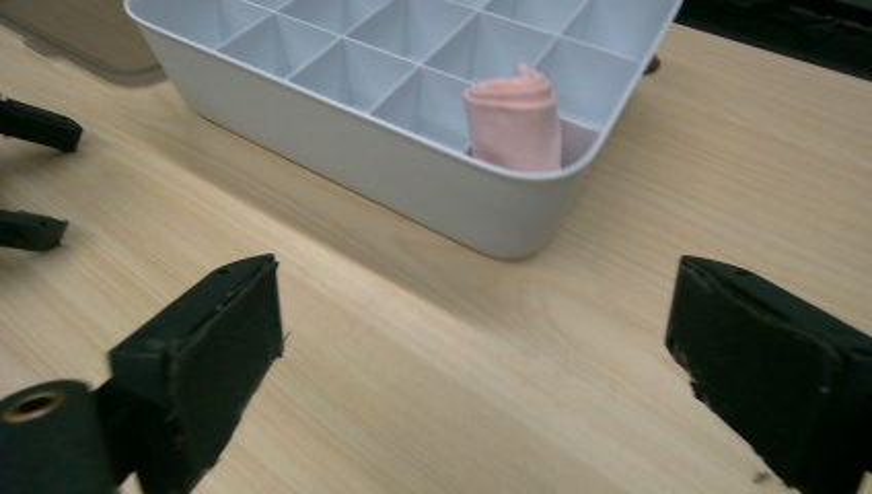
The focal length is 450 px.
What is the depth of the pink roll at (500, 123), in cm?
23.5
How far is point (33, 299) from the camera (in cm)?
24.6
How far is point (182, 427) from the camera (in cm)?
6.0
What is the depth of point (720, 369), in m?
0.08
